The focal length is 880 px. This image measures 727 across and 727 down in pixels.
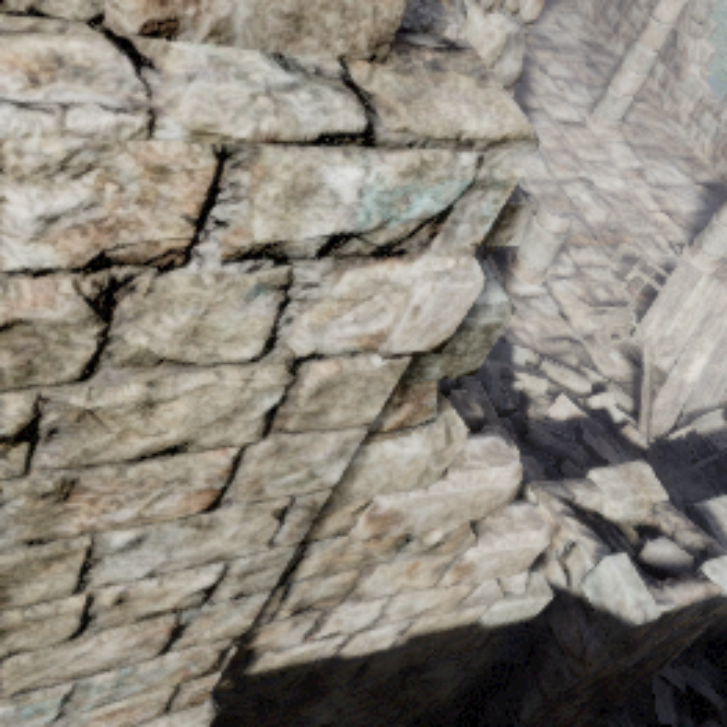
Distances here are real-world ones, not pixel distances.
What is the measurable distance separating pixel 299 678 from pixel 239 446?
3.43 metres

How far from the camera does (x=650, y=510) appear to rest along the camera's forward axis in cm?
737

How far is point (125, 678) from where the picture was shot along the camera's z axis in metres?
3.63

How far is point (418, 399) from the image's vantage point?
3.37 metres

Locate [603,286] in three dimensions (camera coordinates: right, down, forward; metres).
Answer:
(3.78, -1.23, 13.44)

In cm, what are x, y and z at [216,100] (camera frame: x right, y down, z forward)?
(-27, -50, 166)

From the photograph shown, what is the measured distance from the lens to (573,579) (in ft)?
21.7

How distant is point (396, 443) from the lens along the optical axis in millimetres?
3561

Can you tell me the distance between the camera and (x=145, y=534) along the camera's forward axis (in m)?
2.75

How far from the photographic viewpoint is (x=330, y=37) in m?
1.83

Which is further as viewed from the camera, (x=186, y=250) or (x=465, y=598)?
(x=465, y=598)

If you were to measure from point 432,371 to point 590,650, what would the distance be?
4.24 m

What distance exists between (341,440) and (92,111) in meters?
1.43

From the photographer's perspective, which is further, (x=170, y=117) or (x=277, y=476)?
(x=277, y=476)

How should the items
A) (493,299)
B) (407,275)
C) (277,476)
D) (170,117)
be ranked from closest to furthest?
(170,117) → (407,275) → (277,476) → (493,299)

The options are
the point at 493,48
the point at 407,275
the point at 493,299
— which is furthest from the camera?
the point at 493,48

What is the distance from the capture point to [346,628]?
203 inches

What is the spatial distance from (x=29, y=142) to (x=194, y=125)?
11.0 inches

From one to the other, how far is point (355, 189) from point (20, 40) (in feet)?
2.24

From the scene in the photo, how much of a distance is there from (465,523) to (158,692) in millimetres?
1606

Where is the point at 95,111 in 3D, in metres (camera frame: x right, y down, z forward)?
(-0.46, -0.44, 1.54)

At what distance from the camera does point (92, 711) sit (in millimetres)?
3776

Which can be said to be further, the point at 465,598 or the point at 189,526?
the point at 465,598
